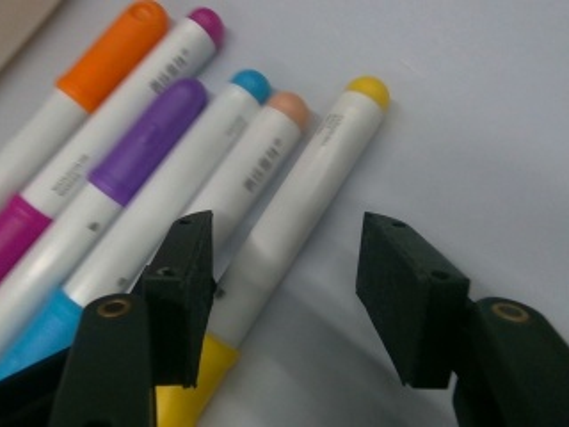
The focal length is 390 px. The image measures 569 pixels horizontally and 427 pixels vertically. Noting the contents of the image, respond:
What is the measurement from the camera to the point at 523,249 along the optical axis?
0.118 meters

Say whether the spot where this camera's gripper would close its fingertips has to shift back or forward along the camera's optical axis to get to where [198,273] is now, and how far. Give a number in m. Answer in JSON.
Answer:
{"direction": "back", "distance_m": 0.038}

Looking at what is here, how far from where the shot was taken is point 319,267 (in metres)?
0.120

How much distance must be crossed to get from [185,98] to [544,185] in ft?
0.375

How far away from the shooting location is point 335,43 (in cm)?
14.3

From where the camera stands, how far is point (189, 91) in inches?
4.93

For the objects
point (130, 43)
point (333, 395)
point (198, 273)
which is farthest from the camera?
point (130, 43)

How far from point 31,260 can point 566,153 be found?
6.57 inches

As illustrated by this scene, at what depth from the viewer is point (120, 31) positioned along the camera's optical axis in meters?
0.132

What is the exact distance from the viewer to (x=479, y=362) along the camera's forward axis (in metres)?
0.064

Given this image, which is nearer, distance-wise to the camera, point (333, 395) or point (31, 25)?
point (333, 395)

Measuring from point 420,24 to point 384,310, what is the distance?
0.109m

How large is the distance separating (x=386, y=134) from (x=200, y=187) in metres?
0.064

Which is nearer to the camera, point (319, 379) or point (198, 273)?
point (198, 273)

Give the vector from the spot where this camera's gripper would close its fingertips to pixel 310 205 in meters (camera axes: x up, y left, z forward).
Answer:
(0.009, -0.009, 0.002)

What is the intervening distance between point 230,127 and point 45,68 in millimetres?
88

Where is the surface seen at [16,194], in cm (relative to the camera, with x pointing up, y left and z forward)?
(0.6, 8.6, 11.7)

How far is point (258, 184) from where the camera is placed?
4.63 inches

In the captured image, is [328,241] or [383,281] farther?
[328,241]

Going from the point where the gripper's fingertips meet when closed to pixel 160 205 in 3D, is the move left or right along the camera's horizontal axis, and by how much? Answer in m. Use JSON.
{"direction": "left", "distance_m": 0.036}

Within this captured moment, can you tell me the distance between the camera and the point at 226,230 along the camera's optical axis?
11.5 cm

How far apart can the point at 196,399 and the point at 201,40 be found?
0.379 feet

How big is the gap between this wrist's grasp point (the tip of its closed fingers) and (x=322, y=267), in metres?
0.018

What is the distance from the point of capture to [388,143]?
13.0cm

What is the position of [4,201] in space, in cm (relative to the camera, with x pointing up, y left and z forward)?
(0.4, 9.3, 11.9)

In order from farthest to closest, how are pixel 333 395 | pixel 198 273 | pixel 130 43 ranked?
pixel 130 43
pixel 333 395
pixel 198 273

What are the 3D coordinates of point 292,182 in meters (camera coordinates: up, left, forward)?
(0.009, -0.002, 0.115)
